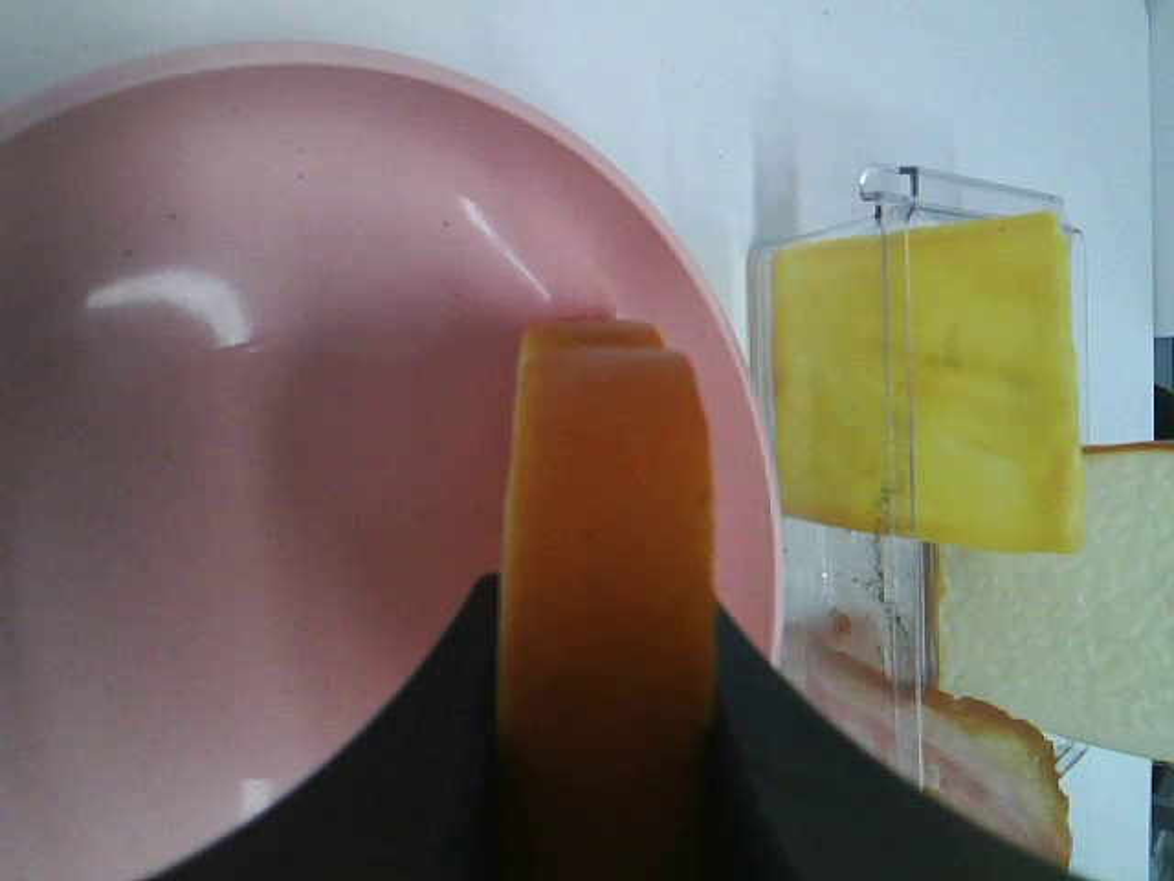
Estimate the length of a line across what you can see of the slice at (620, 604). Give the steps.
Actual size: about 2.0 cm
Opposite edges: (502, 602), (715, 607)
Size in pixels = sqrt((715 - 502)^2 + (607 - 602)^2) = 213 px
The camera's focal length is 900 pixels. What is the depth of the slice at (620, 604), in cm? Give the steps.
Depth = focal length * actual size / size in pixels = 900 * 2.0 / 213 = 8.5 cm
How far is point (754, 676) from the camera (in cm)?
9.0
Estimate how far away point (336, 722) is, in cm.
16.9
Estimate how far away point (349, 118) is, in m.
0.155
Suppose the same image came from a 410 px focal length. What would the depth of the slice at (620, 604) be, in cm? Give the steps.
Depth = focal length * actual size / size in pixels = 410 * 2.0 / 213 = 3.8 cm
